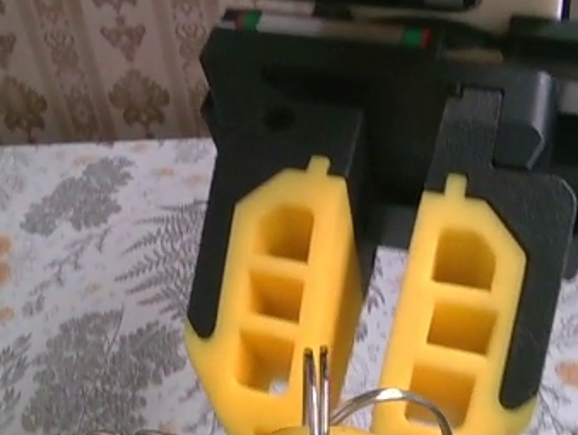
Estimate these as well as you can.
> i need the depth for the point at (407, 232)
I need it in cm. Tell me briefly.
Depth: 16.5 cm.
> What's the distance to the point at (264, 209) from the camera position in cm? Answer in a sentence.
I'd estimate 12.4 cm.
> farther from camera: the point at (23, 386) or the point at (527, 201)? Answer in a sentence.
The point at (23, 386) lies farther out.
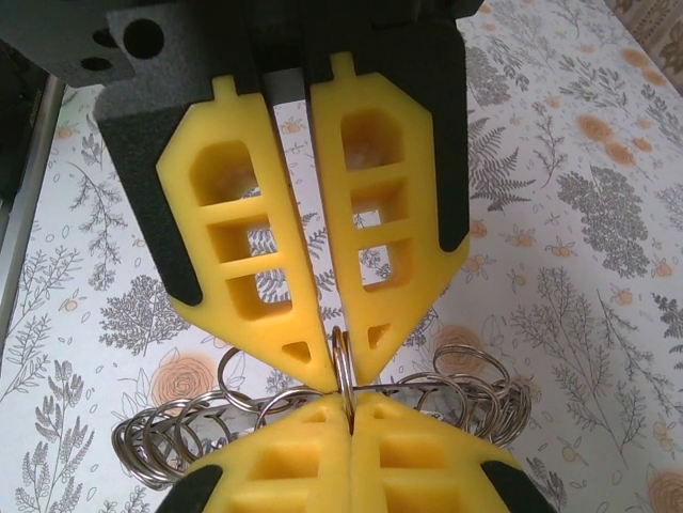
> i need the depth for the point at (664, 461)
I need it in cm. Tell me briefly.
Depth: 28.8 cm.
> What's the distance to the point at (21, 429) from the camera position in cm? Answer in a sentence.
I'd estimate 24.9 cm.
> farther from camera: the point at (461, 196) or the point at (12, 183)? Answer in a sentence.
The point at (12, 183) lies farther out.
